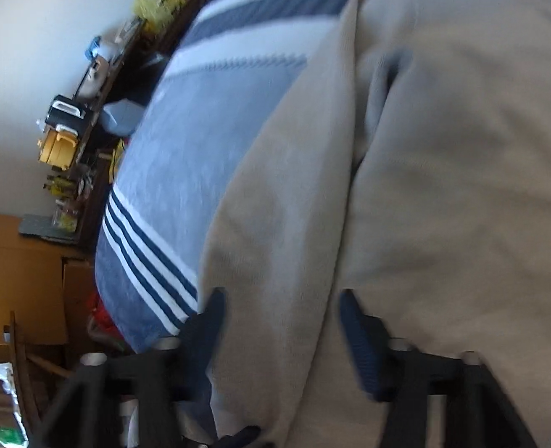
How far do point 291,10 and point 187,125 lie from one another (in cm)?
18.8

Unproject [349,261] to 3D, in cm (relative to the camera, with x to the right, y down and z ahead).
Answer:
(3.7, 1.9, 12.5)

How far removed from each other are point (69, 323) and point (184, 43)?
1307mm

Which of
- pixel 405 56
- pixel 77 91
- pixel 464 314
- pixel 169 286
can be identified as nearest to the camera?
pixel 464 314

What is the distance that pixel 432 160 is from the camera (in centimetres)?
10.5

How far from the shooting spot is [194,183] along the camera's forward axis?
242 millimetres

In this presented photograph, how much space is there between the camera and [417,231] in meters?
0.107

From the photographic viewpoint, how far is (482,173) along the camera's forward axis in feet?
0.295

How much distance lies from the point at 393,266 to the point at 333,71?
0.117 meters

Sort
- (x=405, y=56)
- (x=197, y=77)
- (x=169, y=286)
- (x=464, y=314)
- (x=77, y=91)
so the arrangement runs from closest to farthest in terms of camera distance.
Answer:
(x=464, y=314) < (x=405, y=56) < (x=169, y=286) < (x=197, y=77) < (x=77, y=91)

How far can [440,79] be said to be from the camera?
10.1 centimetres

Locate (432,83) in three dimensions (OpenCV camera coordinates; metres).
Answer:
(0.083, -0.075, 0.103)

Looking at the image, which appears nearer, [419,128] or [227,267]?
[419,128]

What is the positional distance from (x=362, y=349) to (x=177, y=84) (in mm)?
411

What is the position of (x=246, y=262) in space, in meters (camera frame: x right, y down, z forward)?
(-0.017, 0.022, 0.146)

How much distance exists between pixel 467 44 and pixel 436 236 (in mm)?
119

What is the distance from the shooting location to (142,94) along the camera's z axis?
1132mm

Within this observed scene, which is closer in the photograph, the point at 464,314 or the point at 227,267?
the point at 464,314

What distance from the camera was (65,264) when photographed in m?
0.914

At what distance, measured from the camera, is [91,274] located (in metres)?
1.010

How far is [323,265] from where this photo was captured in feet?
0.420

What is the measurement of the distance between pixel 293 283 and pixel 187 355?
0.069 m

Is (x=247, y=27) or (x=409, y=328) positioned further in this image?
(x=247, y=27)
